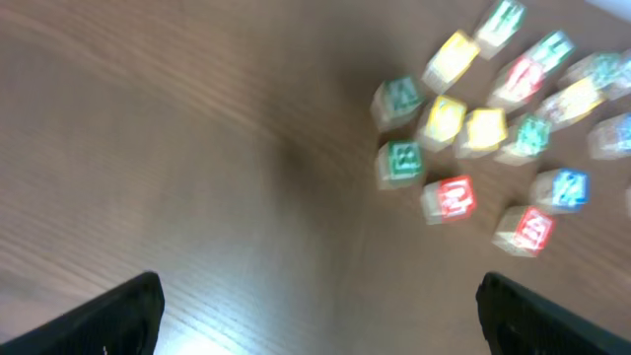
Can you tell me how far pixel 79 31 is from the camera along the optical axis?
29.7cm

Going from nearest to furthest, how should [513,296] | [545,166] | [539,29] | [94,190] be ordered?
[513,296]
[94,190]
[545,166]
[539,29]

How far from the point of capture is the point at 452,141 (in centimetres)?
32.6

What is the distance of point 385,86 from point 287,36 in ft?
0.368

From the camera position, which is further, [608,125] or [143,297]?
[608,125]

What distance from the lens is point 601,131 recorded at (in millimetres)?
345

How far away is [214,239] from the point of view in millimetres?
282

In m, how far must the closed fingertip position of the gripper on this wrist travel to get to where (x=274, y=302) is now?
0.202

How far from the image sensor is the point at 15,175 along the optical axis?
270 mm

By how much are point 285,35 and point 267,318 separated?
10.63 inches

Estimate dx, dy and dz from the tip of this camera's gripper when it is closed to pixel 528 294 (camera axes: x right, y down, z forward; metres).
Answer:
(0.052, -0.005, -0.018)

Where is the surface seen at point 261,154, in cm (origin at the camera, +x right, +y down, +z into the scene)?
(-5.2, -2.2, 29.9)

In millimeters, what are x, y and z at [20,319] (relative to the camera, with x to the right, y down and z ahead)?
(-236, 113, 252)

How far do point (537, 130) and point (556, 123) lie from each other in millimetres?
62

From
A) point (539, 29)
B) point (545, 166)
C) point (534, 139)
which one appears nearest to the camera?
point (534, 139)

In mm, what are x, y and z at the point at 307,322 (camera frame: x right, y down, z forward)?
(-9, 127, 280)

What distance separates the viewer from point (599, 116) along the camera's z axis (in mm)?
354

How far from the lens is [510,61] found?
0.350 m

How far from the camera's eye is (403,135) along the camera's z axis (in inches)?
12.63

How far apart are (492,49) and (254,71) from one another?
10.22 inches

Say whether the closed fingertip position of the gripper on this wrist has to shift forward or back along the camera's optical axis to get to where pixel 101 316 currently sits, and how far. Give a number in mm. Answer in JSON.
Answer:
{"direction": "back", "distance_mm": 26}

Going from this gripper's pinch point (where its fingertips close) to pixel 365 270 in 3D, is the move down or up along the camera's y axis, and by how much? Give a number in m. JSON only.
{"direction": "down", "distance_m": 0.051}

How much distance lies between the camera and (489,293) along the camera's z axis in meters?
0.089

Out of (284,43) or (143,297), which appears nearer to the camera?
(143,297)

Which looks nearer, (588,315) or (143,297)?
(143,297)

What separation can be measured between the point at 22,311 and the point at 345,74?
34.5 centimetres

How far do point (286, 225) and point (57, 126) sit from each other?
22.1 centimetres
